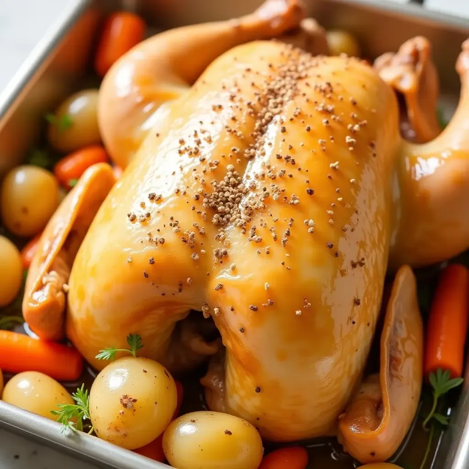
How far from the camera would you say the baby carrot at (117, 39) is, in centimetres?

The camera is 63.6 cm from the baby carrot at (117, 39).

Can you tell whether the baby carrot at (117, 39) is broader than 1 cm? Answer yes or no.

yes

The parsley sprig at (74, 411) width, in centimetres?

2.2 cm, roughly.

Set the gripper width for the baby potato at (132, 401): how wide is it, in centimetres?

Approximately 4.2 cm.

